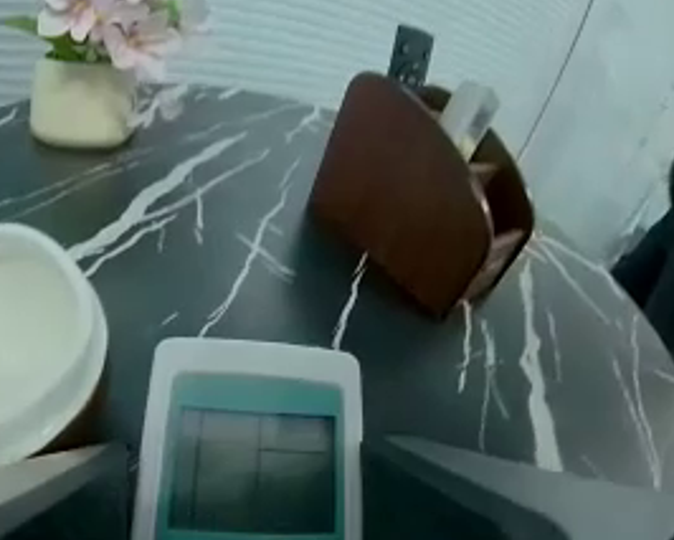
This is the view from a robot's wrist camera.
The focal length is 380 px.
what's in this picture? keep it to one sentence a dark table with white marble-like veins holds a white remote with a screen, a brown wooden organizer, a white round container and a pot of pink flowers.
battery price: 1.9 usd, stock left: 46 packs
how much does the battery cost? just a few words 1.9 usd
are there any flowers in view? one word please yes
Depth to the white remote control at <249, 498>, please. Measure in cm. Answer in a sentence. Seen from the camera, the white remote control at <249, 498> lies at a depth of 7.9cm.
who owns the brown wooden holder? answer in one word unknown
